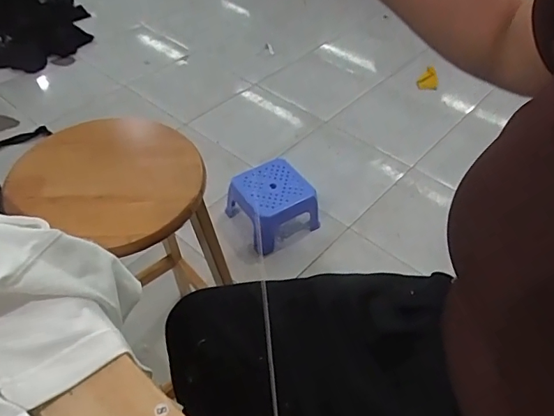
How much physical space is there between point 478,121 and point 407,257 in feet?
2.546

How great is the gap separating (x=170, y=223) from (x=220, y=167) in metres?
1.088

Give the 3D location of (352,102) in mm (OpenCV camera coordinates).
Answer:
(312, -433, 1980)

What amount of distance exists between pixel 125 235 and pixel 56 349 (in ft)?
0.776

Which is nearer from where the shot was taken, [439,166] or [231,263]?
[231,263]

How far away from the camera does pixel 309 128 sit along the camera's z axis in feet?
6.217

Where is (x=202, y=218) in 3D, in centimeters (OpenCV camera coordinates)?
(-11.1, 1.5, 71.9)

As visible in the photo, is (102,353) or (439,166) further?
(439,166)

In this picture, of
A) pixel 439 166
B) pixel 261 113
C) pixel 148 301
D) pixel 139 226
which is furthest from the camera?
pixel 261 113

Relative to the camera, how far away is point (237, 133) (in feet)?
6.229

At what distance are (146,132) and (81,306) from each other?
399 mm

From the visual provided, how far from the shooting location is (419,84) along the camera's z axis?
2.102 metres

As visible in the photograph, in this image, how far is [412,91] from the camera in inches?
82.16

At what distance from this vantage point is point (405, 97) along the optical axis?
2.059 m

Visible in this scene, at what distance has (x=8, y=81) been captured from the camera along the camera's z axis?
7.050 ft

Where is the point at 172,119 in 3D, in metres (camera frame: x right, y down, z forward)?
(-0.406, -0.343, 1.867)

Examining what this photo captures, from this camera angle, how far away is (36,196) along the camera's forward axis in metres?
0.672

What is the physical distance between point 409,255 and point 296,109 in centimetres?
83.4

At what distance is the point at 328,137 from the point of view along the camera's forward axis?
186.4cm

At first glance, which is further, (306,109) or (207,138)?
(306,109)

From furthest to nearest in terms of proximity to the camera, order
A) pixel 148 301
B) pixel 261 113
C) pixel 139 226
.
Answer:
pixel 261 113
pixel 148 301
pixel 139 226

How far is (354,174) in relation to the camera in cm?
184.1

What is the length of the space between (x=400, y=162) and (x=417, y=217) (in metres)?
0.274
